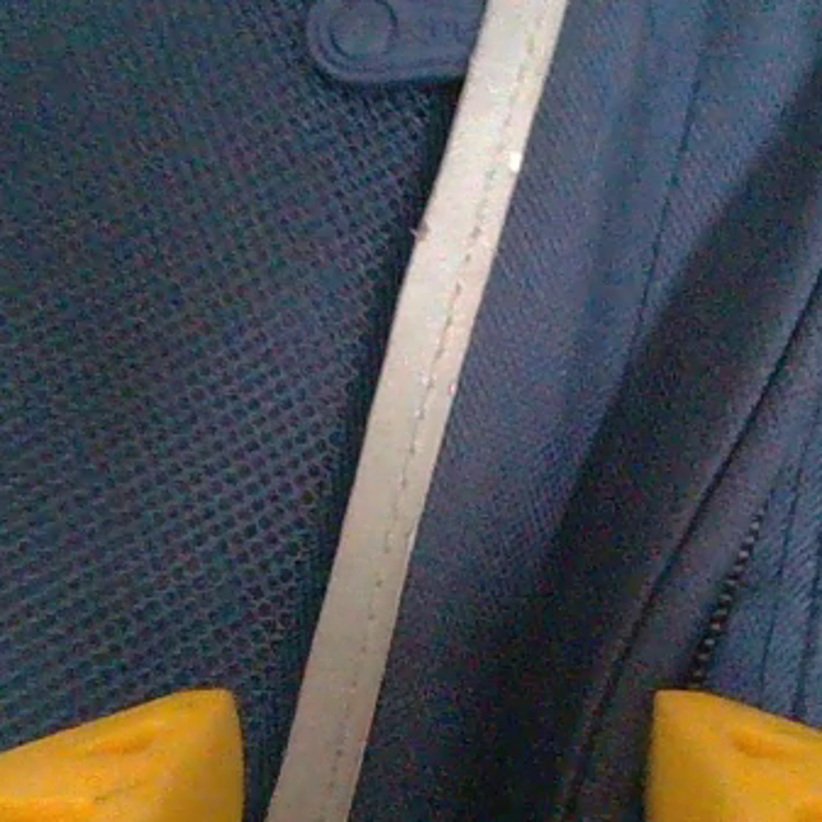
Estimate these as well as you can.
<question>side-to-side offset of the bag fabric at (13, 413) from fingertips
(a) 1.9 inches right (b) 1.9 inches left</question>
<answer>b</answer>
<question>In the direction the fingers point, how far is the bag fabric at (13, 413) ahead of the jaws?
(a) 1.2 inches (b) 2.0 inches</question>
<answer>a</answer>
